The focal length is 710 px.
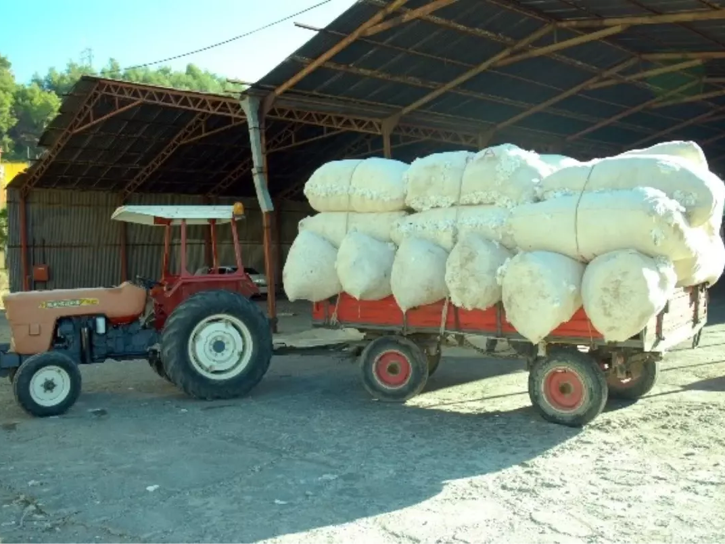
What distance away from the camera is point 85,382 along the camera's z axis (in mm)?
9998

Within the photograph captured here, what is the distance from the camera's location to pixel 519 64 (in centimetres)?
1612

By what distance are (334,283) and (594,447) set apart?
339 centimetres

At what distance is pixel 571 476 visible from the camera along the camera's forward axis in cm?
530

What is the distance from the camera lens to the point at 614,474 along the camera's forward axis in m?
5.32

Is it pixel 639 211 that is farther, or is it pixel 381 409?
pixel 381 409

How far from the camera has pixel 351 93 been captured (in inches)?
624

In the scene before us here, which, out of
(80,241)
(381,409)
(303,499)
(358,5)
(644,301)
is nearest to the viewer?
(303,499)

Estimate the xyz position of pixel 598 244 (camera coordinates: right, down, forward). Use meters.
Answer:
(2.04, -0.24, 6.24)

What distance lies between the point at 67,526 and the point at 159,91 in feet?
45.8

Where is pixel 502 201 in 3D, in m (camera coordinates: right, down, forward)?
(1.36, -0.69, 7.00)

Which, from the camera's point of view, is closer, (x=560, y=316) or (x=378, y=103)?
(x=560, y=316)

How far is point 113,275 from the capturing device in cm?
2530

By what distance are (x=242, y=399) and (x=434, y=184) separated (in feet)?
11.0

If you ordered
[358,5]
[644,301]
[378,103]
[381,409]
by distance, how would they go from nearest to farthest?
1. [644,301]
2. [381,409]
3. [358,5]
4. [378,103]

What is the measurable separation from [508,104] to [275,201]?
12534mm

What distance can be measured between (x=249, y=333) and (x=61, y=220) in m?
17.9

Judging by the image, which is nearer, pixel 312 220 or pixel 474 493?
pixel 474 493

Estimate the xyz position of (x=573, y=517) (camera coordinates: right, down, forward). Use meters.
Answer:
(1.31, 1.53, 4.49)

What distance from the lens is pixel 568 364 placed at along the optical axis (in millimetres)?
6796

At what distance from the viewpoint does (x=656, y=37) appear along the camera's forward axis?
1507 cm

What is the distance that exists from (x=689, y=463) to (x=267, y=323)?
478cm

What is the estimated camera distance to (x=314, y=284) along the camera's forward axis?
8.16 meters
